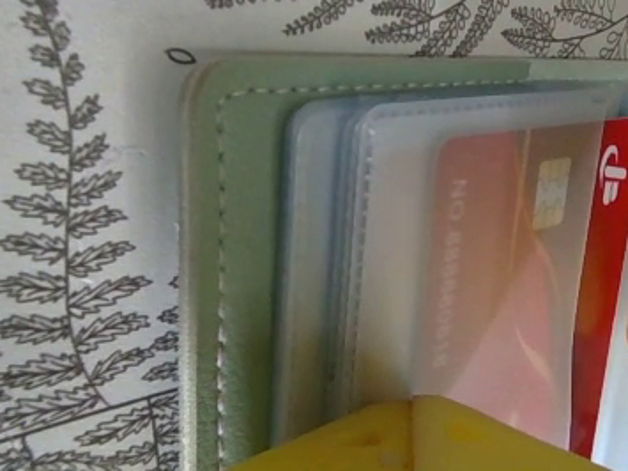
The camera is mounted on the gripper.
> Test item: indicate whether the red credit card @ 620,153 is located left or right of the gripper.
Right
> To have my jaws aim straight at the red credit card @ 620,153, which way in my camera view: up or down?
Up
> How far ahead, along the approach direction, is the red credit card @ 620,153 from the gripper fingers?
1.6in
